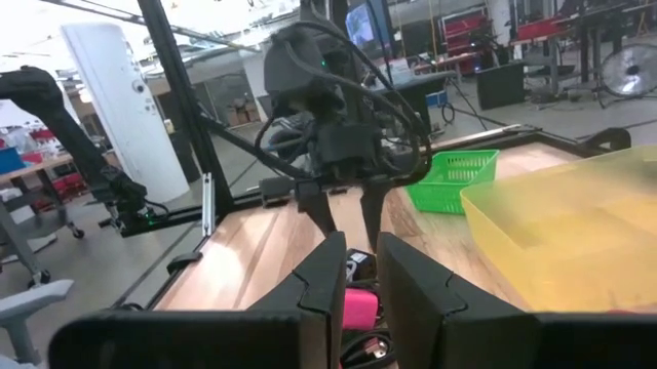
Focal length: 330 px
Query: The spot at (319, 87) — depth? Use a full sentence.
Result: From where the picture was taken, the spot at (319, 87) is about 325 mm away.
Query: Which is further into the scene, the spot at (613, 96) or the spot at (374, 178)? Use a full sentence.
Result: Between the spot at (374, 178) and the spot at (613, 96), the one that lies farther from the camera is the spot at (613, 96).
Query: The spot at (443, 344) is how far from the camera? Use a full sentence.
Result: From the lens, the spot at (443, 344) is about 58 mm away.
Query: Figure out whether the spot at (399, 349) or the spot at (196, 15) is nearer the camera. Use a full sentence.
Result: Comparing how far the spot at (196, 15) and the spot at (399, 349) are from the camera, the nearer is the spot at (399, 349).
Query: I want to know how far the spot at (133, 67) is from the camera. Use a full sentence.
Result: From the viewpoint of this photo, the spot at (133, 67) is 3316 mm away.
